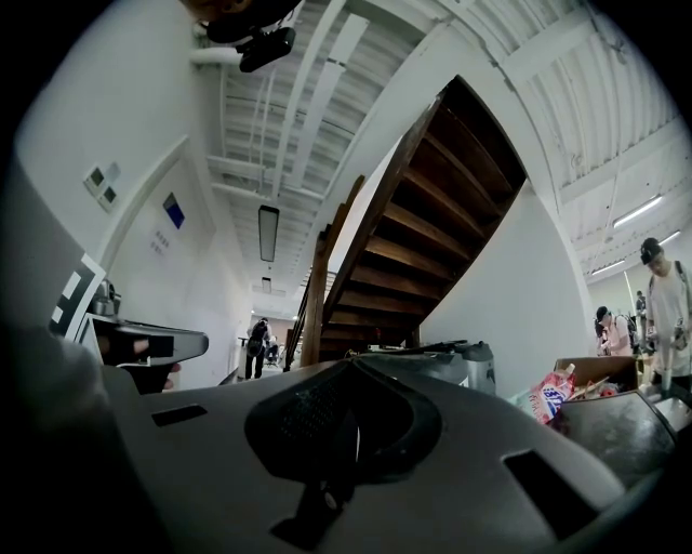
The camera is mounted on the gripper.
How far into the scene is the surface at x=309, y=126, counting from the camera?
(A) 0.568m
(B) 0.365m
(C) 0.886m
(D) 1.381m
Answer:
(C)
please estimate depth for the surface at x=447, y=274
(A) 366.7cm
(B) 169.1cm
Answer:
(B)
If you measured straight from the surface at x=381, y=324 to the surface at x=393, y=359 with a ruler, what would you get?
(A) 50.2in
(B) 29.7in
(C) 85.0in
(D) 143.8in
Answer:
(A)
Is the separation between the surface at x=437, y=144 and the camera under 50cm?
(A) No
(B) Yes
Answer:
(A)
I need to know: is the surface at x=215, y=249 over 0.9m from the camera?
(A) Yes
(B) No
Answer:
(A)
